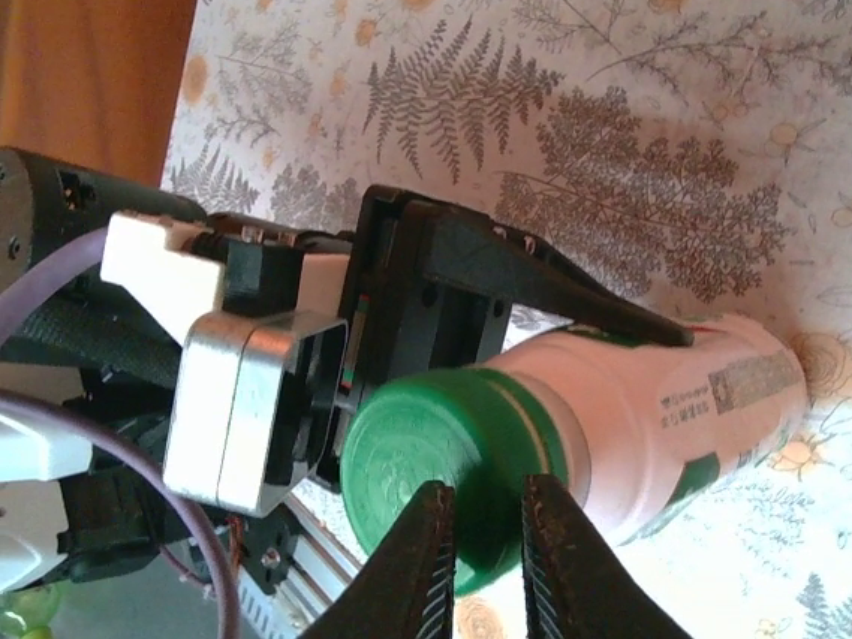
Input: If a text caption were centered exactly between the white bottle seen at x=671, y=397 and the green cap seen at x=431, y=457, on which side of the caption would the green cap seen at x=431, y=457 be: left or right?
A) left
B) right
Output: A) left
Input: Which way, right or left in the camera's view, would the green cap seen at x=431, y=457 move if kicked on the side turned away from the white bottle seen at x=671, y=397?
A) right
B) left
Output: A) right
